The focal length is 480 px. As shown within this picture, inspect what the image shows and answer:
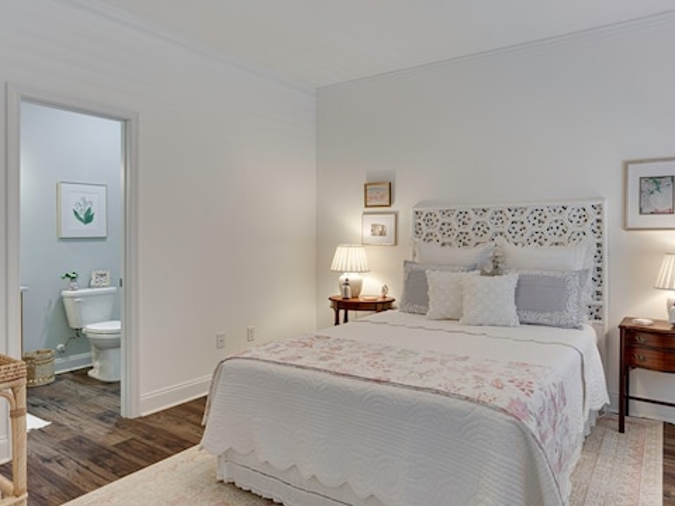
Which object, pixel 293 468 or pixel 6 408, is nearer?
pixel 293 468

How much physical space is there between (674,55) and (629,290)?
160 cm

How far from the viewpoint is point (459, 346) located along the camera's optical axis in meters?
2.61

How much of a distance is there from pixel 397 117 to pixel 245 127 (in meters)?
1.36

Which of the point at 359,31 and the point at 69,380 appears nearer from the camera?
the point at 359,31

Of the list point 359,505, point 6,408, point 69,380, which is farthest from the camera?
point 69,380

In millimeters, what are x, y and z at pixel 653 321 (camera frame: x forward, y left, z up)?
(3135, -2088, -450)

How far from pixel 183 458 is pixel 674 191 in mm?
3498

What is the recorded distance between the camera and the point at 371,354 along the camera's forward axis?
7.99 ft

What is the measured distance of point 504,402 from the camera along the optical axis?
1750 mm

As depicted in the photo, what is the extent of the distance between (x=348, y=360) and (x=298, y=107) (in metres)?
3.09

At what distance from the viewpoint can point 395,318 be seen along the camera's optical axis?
3477 mm

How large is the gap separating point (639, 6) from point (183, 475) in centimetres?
391

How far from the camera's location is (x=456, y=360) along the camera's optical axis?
2.31 meters

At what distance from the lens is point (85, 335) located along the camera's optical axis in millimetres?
4543

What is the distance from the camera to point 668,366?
290 centimetres

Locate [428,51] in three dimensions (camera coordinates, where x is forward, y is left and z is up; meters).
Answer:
(3.80, -0.73, 1.62)

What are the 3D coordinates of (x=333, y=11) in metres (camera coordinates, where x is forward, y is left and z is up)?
(3.13, 0.02, 1.59)

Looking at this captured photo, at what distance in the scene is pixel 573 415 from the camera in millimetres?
2283

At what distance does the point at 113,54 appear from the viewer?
319 cm

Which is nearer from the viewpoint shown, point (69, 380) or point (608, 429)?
point (608, 429)

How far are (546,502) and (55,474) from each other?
243 centimetres

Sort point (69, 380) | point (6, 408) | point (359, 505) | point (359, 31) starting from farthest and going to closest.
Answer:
point (69, 380) → point (359, 31) → point (6, 408) → point (359, 505)
